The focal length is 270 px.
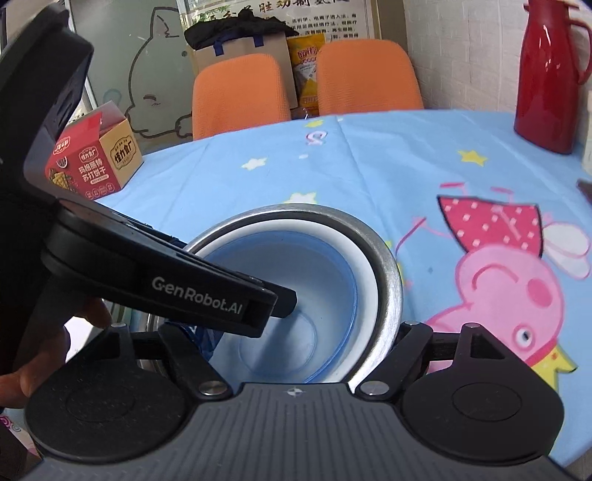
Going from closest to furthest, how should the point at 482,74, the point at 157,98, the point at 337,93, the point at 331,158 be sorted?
the point at 331,158, the point at 482,74, the point at 337,93, the point at 157,98

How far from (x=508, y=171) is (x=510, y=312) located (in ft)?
0.759

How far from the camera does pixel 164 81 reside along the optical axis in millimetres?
1249

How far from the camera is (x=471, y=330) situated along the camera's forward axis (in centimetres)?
8.0

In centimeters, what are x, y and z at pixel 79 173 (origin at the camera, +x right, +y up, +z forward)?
(-41.3, 12.7, 39.4)

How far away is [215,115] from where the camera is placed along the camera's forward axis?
2.934 feet

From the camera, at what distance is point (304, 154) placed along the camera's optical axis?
15.25 inches

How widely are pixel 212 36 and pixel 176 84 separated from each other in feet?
1.488

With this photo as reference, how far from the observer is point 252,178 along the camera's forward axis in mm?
357

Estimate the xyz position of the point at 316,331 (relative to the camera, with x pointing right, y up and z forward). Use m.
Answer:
(0.011, -0.049, 0.143)

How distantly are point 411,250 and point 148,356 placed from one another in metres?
0.201

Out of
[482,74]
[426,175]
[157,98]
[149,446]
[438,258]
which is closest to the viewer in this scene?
[149,446]

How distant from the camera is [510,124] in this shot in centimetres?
40.3

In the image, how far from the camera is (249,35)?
943 mm

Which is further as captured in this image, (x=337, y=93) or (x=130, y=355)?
(x=337, y=93)

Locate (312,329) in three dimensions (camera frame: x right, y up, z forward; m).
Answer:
(0.008, -0.048, 0.145)

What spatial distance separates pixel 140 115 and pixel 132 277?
1768 mm

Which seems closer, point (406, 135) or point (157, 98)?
point (406, 135)

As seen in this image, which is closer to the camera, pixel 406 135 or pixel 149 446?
pixel 149 446

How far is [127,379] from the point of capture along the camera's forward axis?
0.172 ft

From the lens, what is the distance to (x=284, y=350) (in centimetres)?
14.3

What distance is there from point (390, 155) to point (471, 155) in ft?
0.405

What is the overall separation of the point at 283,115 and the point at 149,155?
47.4 cm
